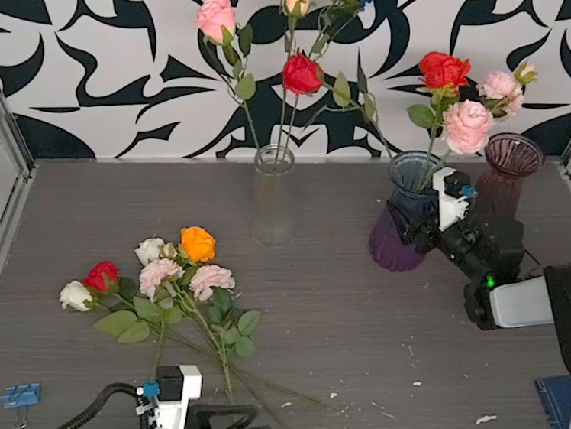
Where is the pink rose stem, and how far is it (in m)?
(215, 19), 0.794 m
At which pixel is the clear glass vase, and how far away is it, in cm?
(273, 195), 103.9 cm
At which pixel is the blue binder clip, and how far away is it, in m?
(17, 397), 0.875 m
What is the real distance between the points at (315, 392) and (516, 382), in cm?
32.1
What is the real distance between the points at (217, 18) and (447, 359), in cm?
64.3
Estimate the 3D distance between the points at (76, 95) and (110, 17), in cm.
19.9
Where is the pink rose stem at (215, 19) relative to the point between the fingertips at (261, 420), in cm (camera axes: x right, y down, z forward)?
-6.5, -51.7, 9.5
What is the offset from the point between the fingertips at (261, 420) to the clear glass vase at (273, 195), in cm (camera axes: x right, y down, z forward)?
1.4, -28.7, 34.0
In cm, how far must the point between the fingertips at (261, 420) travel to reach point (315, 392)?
23.6
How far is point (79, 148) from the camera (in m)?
1.272
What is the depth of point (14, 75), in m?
1.131
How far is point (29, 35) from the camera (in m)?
1.051
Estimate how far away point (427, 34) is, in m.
1.069
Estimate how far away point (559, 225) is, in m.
1.148
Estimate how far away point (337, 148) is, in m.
1.286
